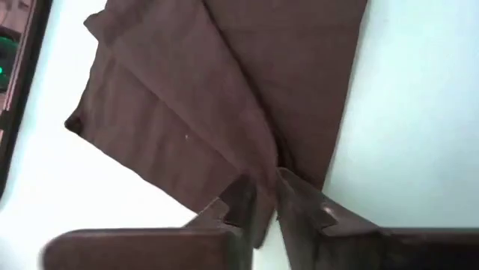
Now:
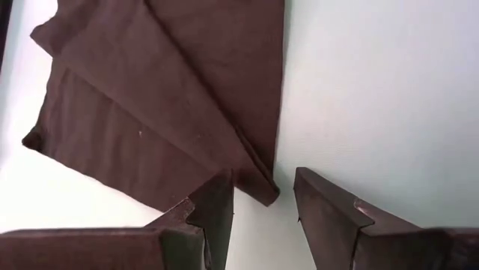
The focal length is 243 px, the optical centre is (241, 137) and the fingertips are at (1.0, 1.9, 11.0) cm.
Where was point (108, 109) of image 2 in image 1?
[154, 106]
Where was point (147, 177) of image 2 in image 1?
[190, 180]
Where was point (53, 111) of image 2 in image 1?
[96, 97]
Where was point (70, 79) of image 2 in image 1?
[116, 68]
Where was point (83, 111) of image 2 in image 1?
[127, 103]
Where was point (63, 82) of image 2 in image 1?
[109, 71]
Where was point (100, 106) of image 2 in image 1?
[146, 101]
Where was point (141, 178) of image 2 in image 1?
[183, 180]
